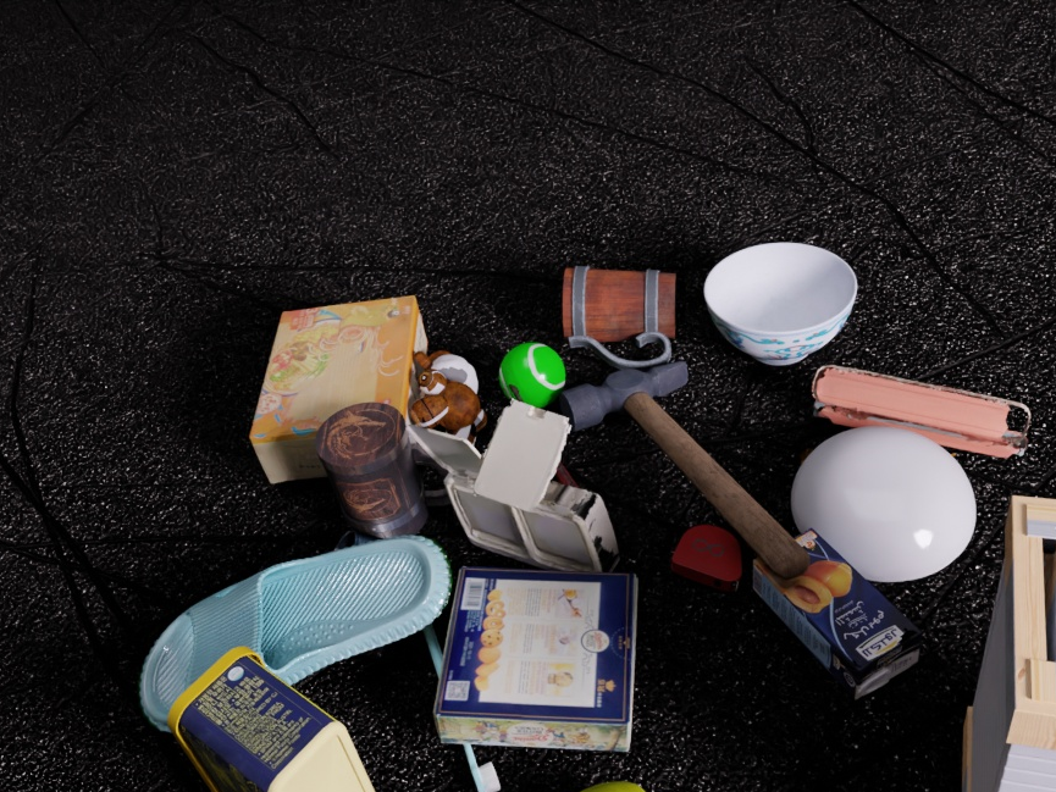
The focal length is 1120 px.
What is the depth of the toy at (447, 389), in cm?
109.1
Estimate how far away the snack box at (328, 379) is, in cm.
111.1
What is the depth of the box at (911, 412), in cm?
99.1
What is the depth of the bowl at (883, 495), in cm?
92.5
